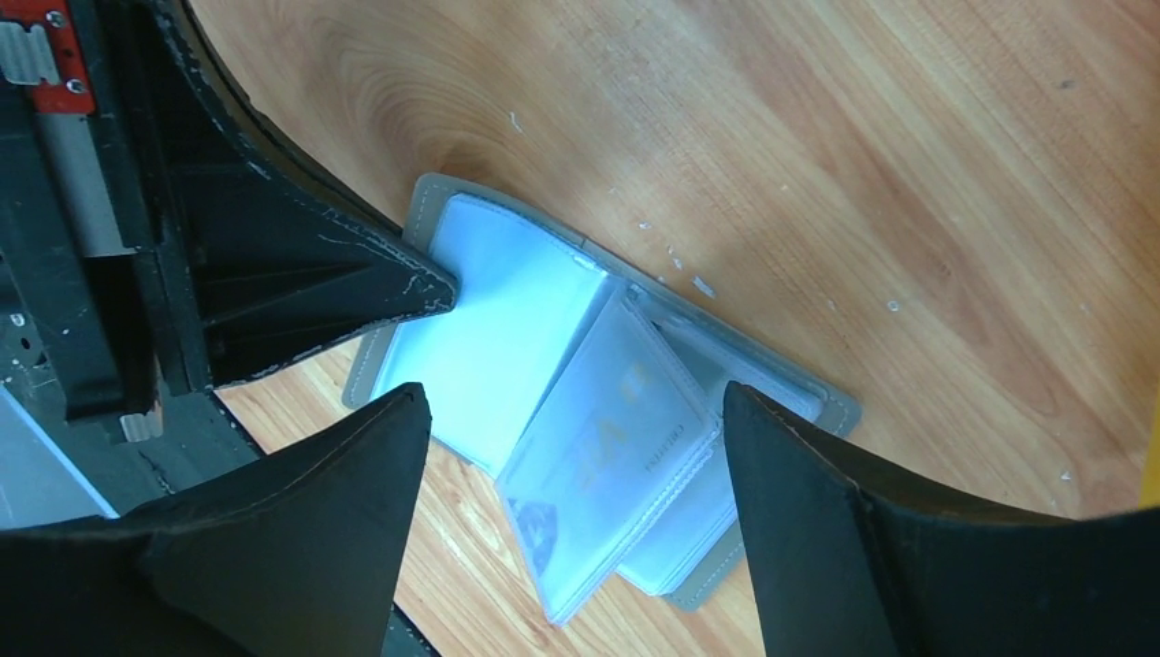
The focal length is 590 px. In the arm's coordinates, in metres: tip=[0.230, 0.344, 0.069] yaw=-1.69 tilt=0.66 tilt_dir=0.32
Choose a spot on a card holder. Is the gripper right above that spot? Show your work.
Card holder: pixel (517, 349)
Going straight down, the gripper lands at: (595, 347)
Error right in the image ≈ -0.032 m
Error up in the image ≈ -0.006 m
Image right, in the arm's axes = (cos(yaw), sin(yaw)) = (cos(-1.69), sin(-1.69)) = (-0.119, -0.993)
Image up, in the arm's axes = (-sin(yaw), cos(yaw)) = (0.993, -0.119)
Move = error right · image right + error up · image up = -0.032 · (-0.119, -0.993) + (-0.006) · (0.993, -0.119) = (-0.002, 0.032) m
Target = tip + move = (0.230, 0.344) + (-0.002, 0.032) = (0.228, 0.376) m
Distance to move = √((-0.002)² + 0.032²) = 0.032 m
Lined up (within 0.02 m)? 0.032 ≥ 0.02, so no
